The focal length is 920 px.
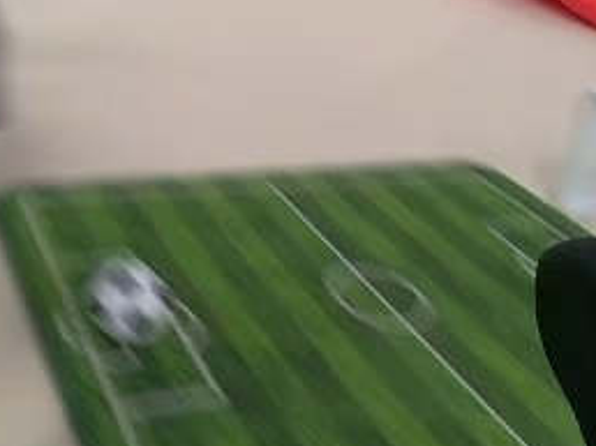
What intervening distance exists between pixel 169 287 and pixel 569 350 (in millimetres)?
205

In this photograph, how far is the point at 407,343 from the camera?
0.284 metres

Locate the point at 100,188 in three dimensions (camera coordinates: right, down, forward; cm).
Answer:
(-7.5, -1.4, 34.3)

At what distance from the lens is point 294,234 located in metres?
0.336

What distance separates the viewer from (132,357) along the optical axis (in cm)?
25.3

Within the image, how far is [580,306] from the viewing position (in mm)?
93

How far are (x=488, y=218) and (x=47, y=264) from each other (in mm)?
181

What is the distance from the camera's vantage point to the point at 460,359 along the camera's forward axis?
0.924 ft

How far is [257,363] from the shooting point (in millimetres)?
261

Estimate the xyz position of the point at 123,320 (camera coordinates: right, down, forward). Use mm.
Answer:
(-51, 28, 261)

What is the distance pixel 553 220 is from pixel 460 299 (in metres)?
0.089

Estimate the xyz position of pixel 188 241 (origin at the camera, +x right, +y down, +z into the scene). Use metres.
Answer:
(-0.039, 0.006, 0.319)

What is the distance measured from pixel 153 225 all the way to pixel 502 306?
12.4 centimetres

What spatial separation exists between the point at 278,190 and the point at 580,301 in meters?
0.278

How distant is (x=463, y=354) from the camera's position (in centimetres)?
28.4

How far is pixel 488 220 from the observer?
0.374 metres

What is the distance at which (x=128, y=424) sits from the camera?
0.228 m
